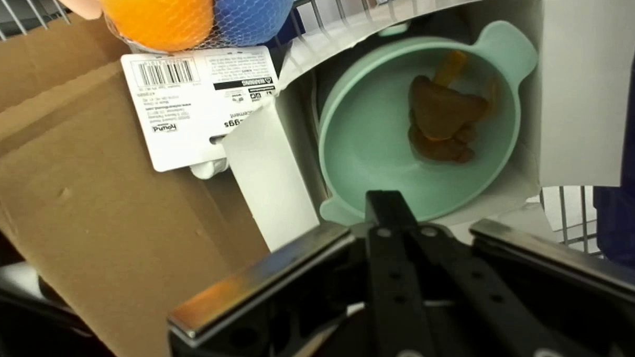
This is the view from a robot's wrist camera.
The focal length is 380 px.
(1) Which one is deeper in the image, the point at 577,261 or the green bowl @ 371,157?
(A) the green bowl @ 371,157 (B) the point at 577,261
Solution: A
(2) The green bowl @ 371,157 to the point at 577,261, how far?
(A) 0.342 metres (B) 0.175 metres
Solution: B
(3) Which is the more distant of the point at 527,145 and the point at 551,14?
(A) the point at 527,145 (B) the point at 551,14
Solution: A
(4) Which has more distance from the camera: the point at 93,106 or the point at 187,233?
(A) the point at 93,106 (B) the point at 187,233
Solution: B
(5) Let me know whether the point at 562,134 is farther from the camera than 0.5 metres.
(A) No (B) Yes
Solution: A
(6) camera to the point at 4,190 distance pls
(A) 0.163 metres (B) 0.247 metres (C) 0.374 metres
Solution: A
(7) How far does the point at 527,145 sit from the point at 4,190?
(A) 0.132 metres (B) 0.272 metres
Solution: B
